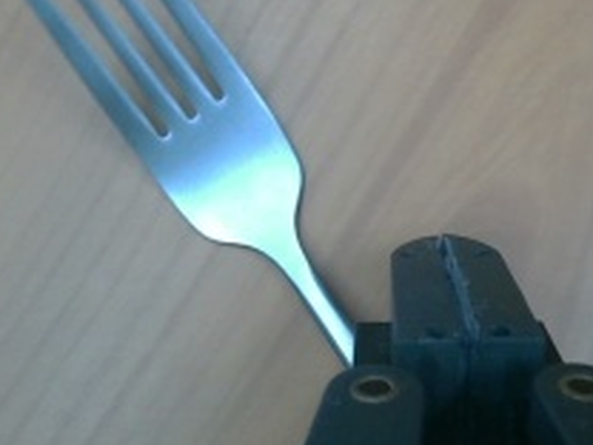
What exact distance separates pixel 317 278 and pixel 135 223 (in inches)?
1.38

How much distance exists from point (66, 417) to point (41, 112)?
0.185 feet

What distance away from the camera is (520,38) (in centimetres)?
11.6

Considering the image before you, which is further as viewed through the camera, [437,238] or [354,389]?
[437,238]

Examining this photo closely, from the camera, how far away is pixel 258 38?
4.81 inches

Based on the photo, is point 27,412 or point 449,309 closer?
point 449,309

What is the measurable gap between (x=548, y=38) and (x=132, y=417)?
10.5cm

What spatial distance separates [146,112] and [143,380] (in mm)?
49

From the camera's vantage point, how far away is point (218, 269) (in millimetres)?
117

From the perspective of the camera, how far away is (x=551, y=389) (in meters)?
0.066

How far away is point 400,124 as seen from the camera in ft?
0.383

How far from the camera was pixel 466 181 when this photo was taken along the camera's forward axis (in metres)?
0.114

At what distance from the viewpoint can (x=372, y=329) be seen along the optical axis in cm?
8.6

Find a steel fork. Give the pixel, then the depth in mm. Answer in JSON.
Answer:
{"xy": [215, 166], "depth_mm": 118}

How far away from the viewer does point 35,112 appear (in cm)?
12.5

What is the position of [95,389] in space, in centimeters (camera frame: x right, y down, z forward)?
(-3.5, 3.0, 11.6)

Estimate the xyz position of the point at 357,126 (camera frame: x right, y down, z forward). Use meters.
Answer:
(0.012, -0.018, 0.117)
